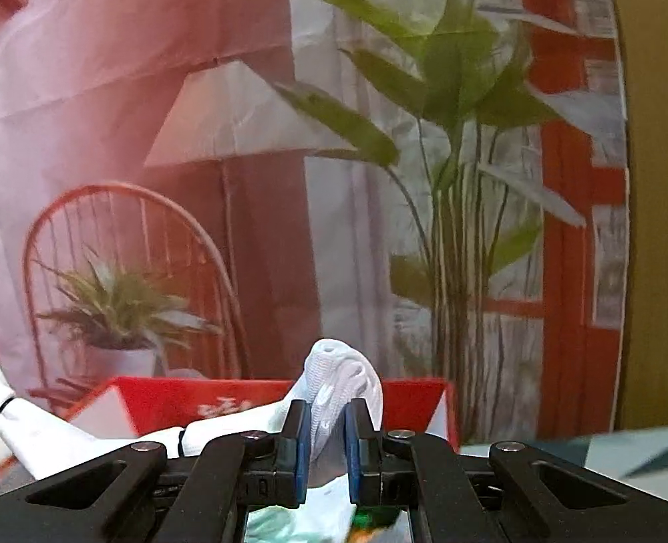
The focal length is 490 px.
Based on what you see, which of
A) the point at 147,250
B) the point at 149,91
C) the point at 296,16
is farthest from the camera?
the point at 147,250

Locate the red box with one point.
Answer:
(231,402)

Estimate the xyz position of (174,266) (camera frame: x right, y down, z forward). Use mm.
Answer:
(-216, -8, 653)

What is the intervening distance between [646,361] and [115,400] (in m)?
0.596

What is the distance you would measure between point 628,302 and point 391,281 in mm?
297

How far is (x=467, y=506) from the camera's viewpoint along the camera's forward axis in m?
0.068

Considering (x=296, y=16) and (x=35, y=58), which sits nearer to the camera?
(x=296, y=16)

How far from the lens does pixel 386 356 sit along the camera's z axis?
2.048 ft

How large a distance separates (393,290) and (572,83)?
0.330 meters

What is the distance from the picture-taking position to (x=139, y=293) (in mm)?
675

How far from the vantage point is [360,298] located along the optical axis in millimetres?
614

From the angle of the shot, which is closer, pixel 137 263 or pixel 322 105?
pixel 322 105

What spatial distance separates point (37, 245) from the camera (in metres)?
0.702

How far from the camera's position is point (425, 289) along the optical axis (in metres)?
0.589

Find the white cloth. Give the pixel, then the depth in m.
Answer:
[338,375], 0.135 m

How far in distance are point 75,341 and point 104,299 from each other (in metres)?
0.109

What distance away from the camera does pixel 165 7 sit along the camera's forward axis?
572mm

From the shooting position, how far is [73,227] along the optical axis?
678 millimetres

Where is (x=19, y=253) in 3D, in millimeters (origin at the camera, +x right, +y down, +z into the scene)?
(-526, -35, 717)
